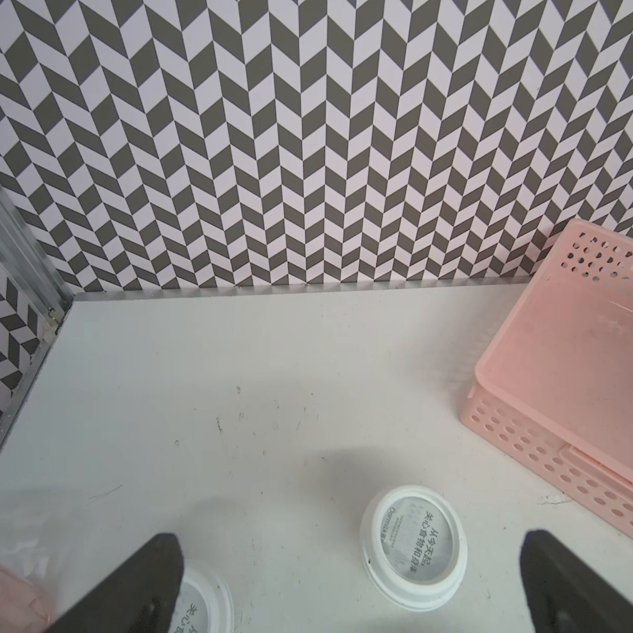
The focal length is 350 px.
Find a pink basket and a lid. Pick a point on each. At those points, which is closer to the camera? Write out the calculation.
Pink basket: pixel (617, 361), depth ≈ 44.4 cm
Lid: pixel (414, 537), depth ≈ 24.4 cm
Comparison: 24.4 < 44.4
Closer: lid
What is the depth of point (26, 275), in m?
0.422
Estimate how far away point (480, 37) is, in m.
0.336
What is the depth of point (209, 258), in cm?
47.1
